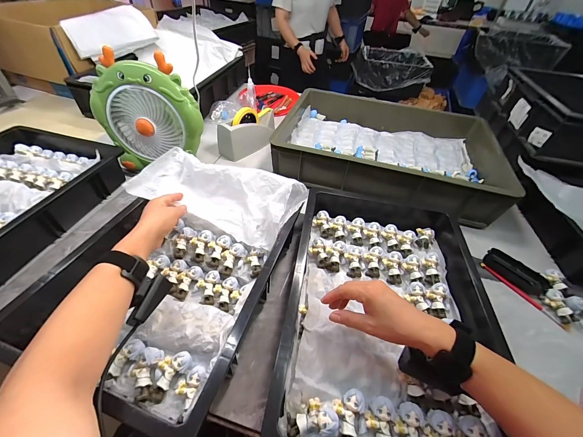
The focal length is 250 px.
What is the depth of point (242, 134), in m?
0.758
